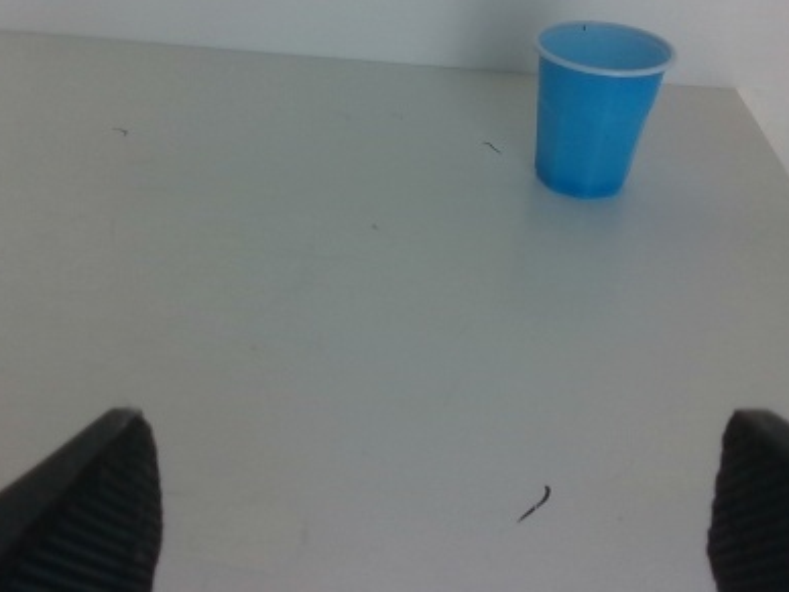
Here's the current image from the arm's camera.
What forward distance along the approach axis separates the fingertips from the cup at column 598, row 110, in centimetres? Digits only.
34.5
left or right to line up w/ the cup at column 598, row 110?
right
